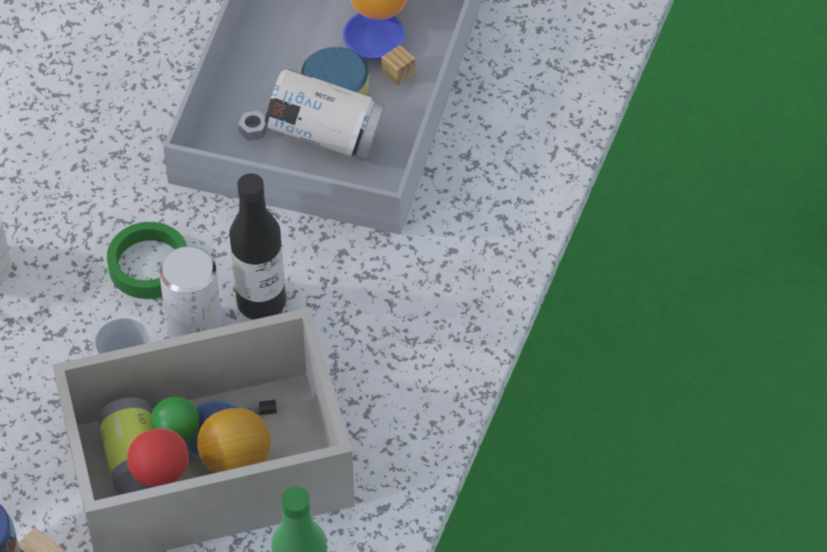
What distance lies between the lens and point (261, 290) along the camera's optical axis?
3235 millimetres

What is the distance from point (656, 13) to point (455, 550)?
2.696 ft

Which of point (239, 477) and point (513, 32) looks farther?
point (513, 32)

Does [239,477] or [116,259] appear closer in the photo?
[239,477]

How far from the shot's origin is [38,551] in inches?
120.81

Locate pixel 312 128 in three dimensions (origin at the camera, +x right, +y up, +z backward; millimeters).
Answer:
(-124, 180, -3371)

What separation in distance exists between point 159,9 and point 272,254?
0.524 metres

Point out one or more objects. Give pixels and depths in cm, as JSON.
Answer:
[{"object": "jar", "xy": [324, 114], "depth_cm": 336.4}, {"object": "bowl", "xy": [373, 35], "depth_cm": 353.3}]

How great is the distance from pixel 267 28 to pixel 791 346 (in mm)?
991

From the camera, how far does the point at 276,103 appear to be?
336.3 cm

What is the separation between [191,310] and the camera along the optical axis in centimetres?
319.7

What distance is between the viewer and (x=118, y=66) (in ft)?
11.533

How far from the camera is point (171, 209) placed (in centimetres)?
338.3

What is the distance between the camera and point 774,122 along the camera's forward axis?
4.287 metres

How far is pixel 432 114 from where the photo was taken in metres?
3.388

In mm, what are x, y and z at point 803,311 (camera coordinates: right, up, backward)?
(579, -53, -4081)

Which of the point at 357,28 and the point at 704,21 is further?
the point at 704,21

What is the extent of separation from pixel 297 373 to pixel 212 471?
18.7 centimetres
